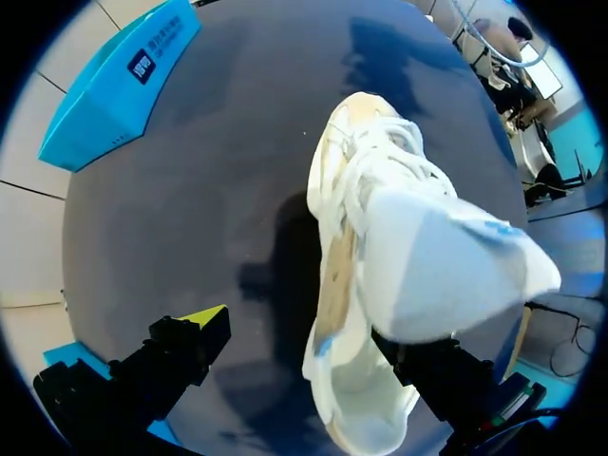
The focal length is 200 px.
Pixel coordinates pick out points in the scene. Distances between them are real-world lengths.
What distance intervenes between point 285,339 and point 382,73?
1.197 feet

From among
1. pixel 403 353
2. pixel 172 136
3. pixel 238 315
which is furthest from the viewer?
pixel 172 136

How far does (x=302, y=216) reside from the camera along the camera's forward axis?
0.626 ft

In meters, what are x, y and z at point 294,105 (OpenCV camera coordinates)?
(-0.009, -0.149, 0.203)

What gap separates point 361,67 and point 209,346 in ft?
1.130

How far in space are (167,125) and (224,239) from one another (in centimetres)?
19.6

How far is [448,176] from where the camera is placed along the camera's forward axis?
7.48 inches

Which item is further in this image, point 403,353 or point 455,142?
point 455,142

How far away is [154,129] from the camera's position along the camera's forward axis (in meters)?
0.209

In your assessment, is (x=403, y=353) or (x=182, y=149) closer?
(x=403, y=353)

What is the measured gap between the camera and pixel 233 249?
0.190 metres

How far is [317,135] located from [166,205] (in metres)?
0.191

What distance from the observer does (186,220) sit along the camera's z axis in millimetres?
194

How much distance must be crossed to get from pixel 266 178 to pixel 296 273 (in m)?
0.098

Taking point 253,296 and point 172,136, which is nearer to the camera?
point 253,296

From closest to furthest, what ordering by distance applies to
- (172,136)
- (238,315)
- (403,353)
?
(403,353) → (238,315) → (172,136)

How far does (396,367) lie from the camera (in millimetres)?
68

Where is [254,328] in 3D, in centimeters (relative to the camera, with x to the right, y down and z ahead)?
(-4.8, 9.6, 18.2)

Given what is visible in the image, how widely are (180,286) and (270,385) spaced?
0.149 m

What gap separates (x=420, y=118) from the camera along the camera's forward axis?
7.80 inches

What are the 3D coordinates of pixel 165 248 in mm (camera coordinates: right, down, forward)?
(-157, 18, 192)

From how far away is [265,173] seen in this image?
0.196 m

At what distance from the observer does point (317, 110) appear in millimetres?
202
